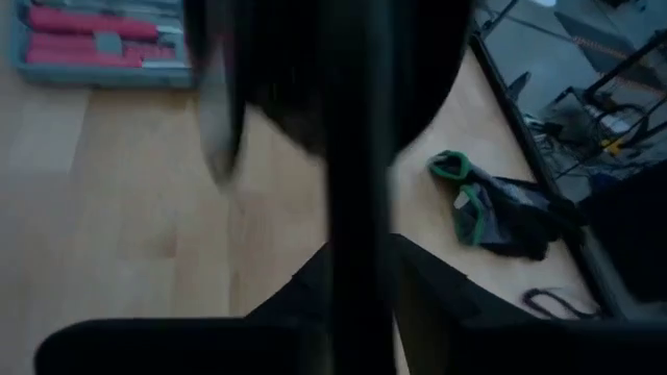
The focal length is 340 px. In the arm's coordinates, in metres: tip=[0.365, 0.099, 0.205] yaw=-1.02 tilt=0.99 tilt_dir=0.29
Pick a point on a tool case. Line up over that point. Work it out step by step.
Tool case: at (98, 43)
Going straight down, the gripper lands at: (253, 346)
Error right in the picture ~ -0.197 m
Error up in the picture ~ 0.263 m
Picture right, in the arm's axes = (cos(yaw), sin(yaw)) = (cos(-1.02), sin(-1.02)) = (0.523, -0.852)
Picture up, in the arm's axes = (-sin(yaw), cos(yaw)) = (0.852, 0.523)
Move = error right * picture right + error up * picture up = -0.197 * (0.523, -0.852) + 0.263 * (0.852, 0.523) = (0.121, 0.305) m
New position = tip + move = (0.365, 0.099) + (0.121, 0.305) = (0.486, 0.404) m
Distance to move = sqrt(0.121**2 + 0.305**2) = 0.328 m
Lined up before the move (within 0.02 m)? 0.328 >= 0.02, so no
